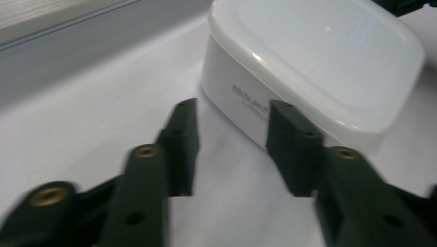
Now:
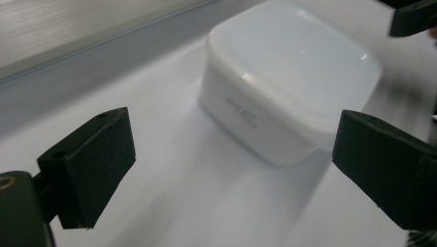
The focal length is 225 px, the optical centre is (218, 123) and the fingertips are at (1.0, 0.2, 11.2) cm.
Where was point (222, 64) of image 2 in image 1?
[228, 42]
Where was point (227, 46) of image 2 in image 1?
[233, 19]
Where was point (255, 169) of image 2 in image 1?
[265, 168]
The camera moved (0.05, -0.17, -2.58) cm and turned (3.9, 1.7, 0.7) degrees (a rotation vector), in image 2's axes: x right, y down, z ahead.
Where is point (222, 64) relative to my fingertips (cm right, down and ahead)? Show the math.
In image 1: (228, 42)
Lens distortion: small
With the camera's turn undone = (228, 42) rotated by (-3.9, -1.7, -0.7) degrees = (220, 59)
Parallax in y = 59 - 64 = -5 px, too small to triangulate
Estimated depth: about 15.3 cm
Right of the camera = (x - centre x) * depth / focal length = (222 - 218) * 15.3 / 225 = 0.3 cm
Down from the camera = (y - centre y) * depth / focal length = (64 - 123) * 15.3 / 225 = -4.0 cm
From the fingertips = (right, down, depth) - fingertips = (0.3, -4.0, 15.3) - (1.0, 0.2, 11.2) = (-0.7, -4.2, 4.1) cm
Between the fingers? no
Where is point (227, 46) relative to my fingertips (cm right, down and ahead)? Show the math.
In image 1: (233, 19)
Lens distortion: small
With the camera's turn undone = (233, 19) rotated by (-3.9, -1.7, -0.7) degrees = (225, 37)
Parallax in y = 37 - 46 = -9 px, too small to triangulate
Estimated depth: about 15.7 cm
Right of the camera = (x - centre x) * depth / focal length = (227 - 218) * 15.7 / 225 = 0.6 cm
Down from the camera = (y - centre y) * depth / focal length = (46 - 123) * 15.7 / 225 = -5.4 cm
From the fingertips = (right, down, depth) - fingertips = (0.6, -5.4, 15.7) - (1.0, 0.2, 11.2) = (-0.4, -5.6, 4.5) cm
Between the fingers? no
